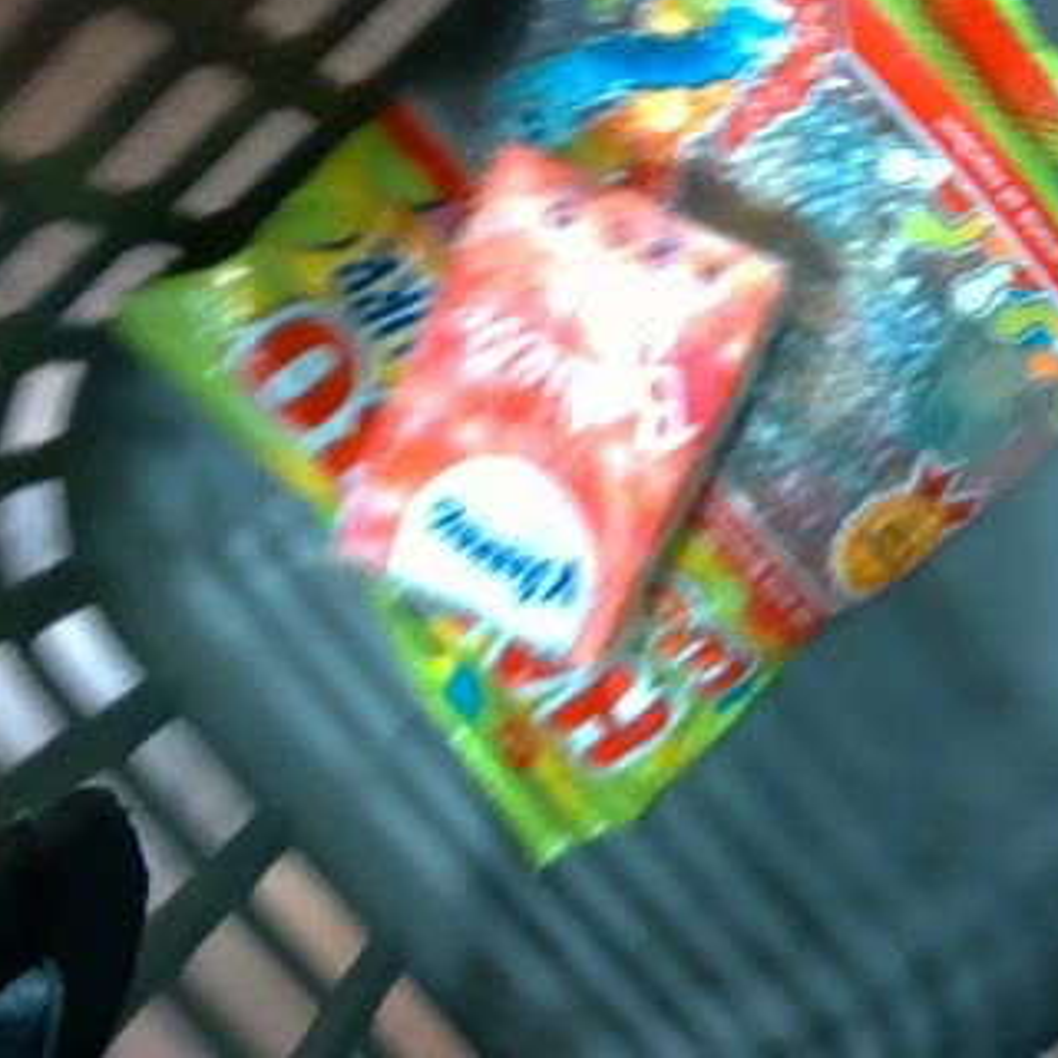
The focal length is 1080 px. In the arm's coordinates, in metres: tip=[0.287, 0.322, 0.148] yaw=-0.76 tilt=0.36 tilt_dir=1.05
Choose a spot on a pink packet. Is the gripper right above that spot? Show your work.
Pink packet: at (600, 325)
Going straight down, the gripper lands at: (727, 582)
Error right in the picture ≈ -0.020 m
Error up in the picture ≈ 0.047 m
Picture right, in the arm's axes = (cos(yaw), sin(yaw)) = (cos(-0.76), sin(-0.76)) = (0.725, -0.689)
Picture up, in the arm's axes = (-sin(yaw), cos(yaw)) = (0.689, 0.725)
Move = error right × picture right + error up × picture up = -0.020 × (0.725, -0.689) + 0.047 × (0.689, 0.725) = (0.018, 0.048) m
New position = tip + move = (0.287, 0.322) + (0.018, 0.048) = (0.305, 0.370) m
Length of the move = √(0.018² + 0.048²) = 0.051 m
Lined up (within 0.02 m)? 0.051 ≥ 0.02, so no
